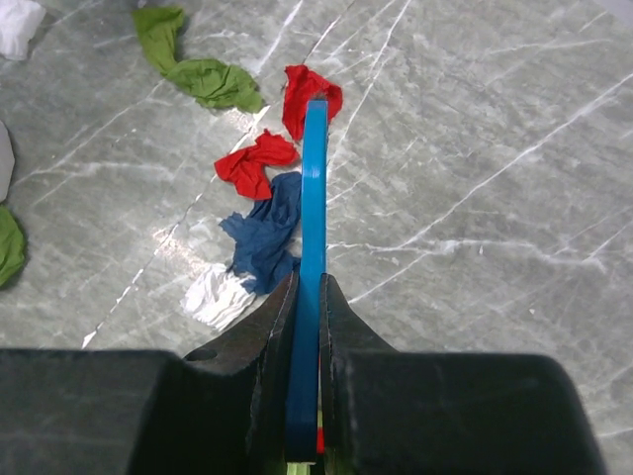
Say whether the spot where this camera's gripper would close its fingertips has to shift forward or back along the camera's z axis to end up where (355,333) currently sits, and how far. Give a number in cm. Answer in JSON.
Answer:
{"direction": "back", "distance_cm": 6.0}

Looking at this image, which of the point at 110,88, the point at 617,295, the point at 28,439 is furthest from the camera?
the point at 110,88

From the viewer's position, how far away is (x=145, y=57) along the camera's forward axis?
1.342 feet

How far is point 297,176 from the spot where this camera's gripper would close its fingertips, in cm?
25.5

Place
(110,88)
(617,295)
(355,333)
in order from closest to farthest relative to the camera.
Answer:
(355,333), (617,295), (110,88)

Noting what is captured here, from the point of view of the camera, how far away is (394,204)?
388 millimetres

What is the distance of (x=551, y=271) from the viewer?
14.79 inches

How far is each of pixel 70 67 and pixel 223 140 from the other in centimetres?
18.8

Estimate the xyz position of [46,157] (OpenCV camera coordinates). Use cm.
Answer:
(-30.0, -8.4, 41.8)

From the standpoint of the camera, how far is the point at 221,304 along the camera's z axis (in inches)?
15.82

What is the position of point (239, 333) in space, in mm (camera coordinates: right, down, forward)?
(-19, 23, 89)

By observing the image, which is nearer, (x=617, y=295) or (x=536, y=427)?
(x=536, y=427)

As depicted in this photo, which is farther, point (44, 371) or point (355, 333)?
point (355, 333)

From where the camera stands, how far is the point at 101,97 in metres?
0.41

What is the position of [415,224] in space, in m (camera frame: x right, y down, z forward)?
(0.091, -0.011, 0.386)

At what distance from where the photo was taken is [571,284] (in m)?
0.37

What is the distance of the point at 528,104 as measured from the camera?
37.7 centimetres

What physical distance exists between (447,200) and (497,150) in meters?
0.07

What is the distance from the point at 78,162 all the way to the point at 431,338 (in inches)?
16.27

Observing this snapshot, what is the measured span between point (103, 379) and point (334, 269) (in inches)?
14.17

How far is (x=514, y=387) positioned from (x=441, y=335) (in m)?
0.37

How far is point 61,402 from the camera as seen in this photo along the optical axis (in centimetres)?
3.3

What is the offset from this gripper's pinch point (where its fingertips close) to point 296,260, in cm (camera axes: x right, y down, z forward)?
(-2.2, 0.7, 24.4)

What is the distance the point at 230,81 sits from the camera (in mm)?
381

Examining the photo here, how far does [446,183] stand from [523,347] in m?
0.18

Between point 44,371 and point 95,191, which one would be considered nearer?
point 44,371

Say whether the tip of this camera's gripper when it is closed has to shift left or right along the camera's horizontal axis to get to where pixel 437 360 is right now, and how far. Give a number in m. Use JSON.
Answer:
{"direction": "right", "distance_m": 0.016}
